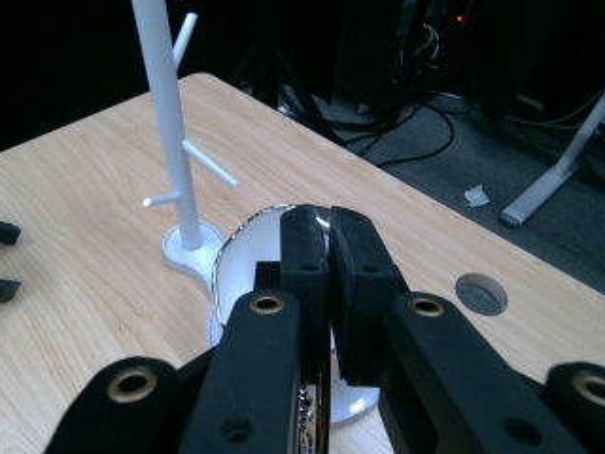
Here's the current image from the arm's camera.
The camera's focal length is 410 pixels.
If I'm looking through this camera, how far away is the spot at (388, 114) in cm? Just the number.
175
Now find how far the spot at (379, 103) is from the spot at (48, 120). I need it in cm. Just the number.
118
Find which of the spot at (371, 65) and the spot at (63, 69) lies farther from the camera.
spot at (371, 65)
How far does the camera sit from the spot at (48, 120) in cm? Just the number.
104
